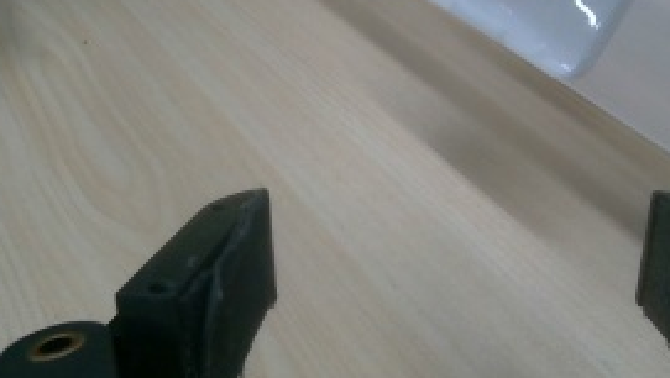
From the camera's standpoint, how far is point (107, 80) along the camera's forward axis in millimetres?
255

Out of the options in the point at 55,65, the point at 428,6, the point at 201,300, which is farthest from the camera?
the point at 55,65

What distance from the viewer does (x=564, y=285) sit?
161 mm

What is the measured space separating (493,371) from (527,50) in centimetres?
9.3

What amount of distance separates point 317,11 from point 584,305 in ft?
0.567

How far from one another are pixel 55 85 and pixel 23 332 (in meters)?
0.118

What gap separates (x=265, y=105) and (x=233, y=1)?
72 millimetres

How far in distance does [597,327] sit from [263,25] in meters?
0.190

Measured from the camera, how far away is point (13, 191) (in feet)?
0.760

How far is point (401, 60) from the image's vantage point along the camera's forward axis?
8.83 inches

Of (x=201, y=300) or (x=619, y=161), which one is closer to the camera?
(x=201, y=300)

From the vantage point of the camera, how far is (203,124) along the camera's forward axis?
0.229 m

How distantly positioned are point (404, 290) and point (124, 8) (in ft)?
0.679

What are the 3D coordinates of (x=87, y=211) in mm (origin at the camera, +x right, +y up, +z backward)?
(-93, -8, -218)

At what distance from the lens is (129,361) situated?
0.070 m

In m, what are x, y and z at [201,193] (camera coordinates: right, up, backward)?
(-0.049, -0.002, -0.210)

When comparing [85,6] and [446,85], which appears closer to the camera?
[446,85]

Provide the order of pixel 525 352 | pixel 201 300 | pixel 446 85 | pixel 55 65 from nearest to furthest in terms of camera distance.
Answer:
pixel 201 300, pixel 525 352, pixel 446 85, pixel 55 65

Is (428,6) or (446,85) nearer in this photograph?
(446,85)

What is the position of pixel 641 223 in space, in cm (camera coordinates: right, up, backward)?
(10.1, -1.1, -16.5)

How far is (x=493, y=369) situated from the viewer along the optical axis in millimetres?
154

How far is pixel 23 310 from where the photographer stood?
0.656ft

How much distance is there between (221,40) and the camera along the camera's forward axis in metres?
0.254
